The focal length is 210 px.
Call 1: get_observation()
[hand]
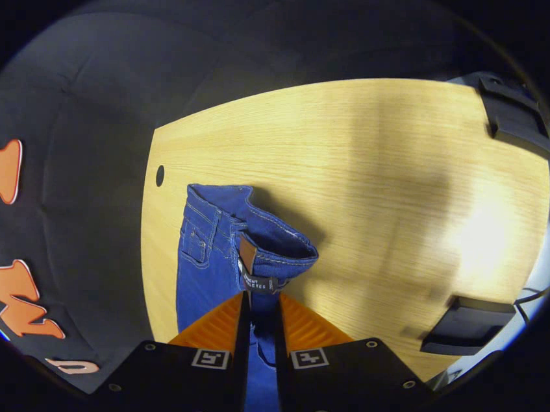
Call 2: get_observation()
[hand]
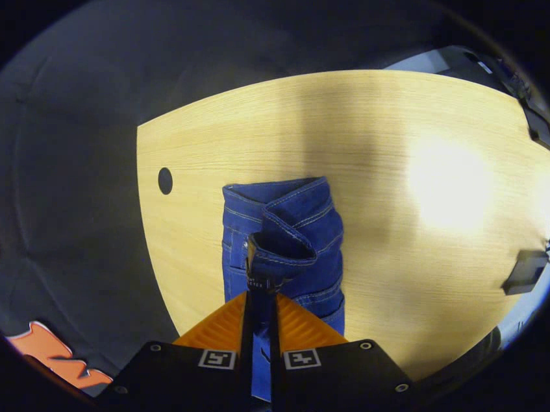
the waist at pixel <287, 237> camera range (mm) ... 154
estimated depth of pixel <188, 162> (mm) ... 304
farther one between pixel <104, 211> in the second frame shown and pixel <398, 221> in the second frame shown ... pixel <104, 211> in the second frame shown
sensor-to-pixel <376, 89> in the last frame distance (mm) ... 157
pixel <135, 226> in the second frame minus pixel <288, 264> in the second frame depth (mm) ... 287
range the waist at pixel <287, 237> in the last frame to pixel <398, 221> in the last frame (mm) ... 113
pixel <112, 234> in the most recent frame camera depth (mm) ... 348
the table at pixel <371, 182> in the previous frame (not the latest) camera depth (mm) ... 154
